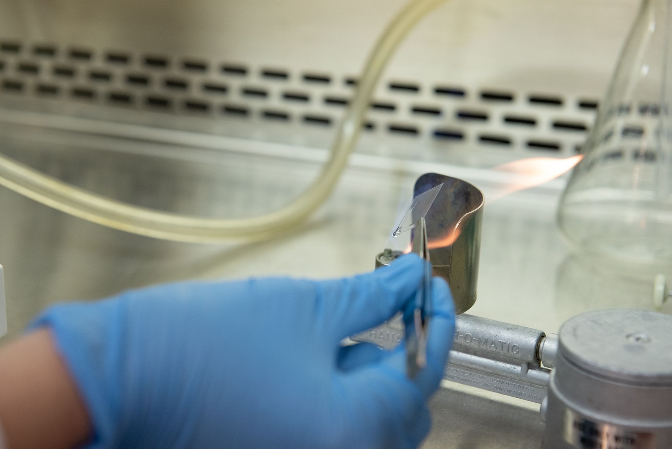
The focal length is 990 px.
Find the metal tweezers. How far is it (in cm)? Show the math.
Pixel: (420, 307)
Opposite edges: (414, 376), (424, 218)
Size in the image = √((424 − 414)² + (376 − 218)²) = 158 px
Physical size ≈ 7.0 cm
Depth = focal length × physical size / size in the image = 990 × 7.0 / 158 = 43.9 cm
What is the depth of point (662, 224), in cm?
67.3
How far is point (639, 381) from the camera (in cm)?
40.0
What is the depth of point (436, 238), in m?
0.505
